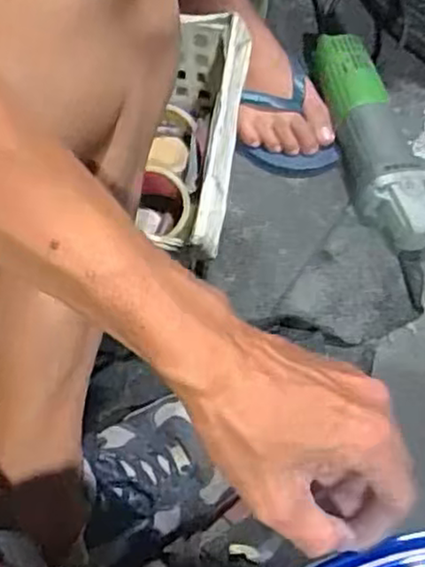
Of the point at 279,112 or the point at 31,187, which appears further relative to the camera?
the point at 279,112

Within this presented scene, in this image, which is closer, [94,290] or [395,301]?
[94,290]

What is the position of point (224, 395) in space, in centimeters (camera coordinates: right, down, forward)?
(0.6, 4.9, 30.4)

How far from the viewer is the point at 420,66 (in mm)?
761

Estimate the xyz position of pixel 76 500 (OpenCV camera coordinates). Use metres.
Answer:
(-0.092, 0.148, 0.485)

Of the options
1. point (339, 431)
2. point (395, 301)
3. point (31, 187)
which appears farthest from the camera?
point (395, 301)

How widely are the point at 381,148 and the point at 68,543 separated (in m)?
0.439

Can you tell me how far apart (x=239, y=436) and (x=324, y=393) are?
0.044 metres

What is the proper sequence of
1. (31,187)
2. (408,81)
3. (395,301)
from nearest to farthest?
(31,187) < (395,301) < (408,81)

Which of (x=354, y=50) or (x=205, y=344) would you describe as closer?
(x=205, y=344)

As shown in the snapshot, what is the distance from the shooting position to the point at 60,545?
490mm

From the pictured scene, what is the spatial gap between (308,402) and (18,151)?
165 mm

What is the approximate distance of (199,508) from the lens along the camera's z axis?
54.6cm

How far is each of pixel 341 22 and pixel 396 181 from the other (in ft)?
0.872

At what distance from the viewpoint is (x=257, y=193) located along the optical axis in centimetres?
70.5

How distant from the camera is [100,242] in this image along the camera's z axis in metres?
0.284

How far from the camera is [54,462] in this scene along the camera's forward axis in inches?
18.62

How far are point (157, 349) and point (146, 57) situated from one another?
0.153 m

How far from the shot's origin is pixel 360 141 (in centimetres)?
66.7

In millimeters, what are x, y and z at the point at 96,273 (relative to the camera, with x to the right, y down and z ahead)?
(-47, -4, 285)

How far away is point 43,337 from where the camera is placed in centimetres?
42.1

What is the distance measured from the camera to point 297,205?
2.296 feet

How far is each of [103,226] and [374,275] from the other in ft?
1.394
